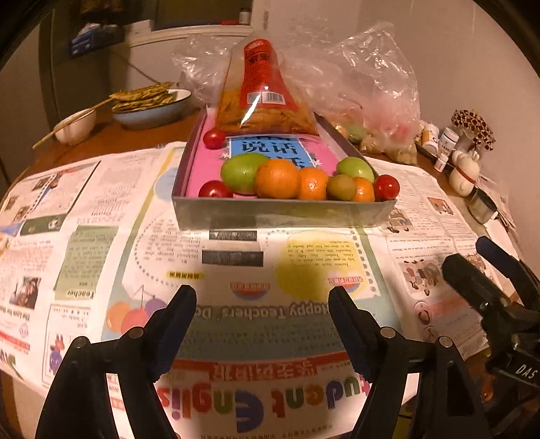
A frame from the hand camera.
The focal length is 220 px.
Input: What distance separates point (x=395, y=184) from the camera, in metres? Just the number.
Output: 0.196
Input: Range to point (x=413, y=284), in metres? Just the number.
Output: 0.181
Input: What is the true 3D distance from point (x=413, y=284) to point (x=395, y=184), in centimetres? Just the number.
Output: 10.6
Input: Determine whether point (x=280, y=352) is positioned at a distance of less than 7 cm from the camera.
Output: no
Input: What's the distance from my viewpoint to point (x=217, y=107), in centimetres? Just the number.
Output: 32.4
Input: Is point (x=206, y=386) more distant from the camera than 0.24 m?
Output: no
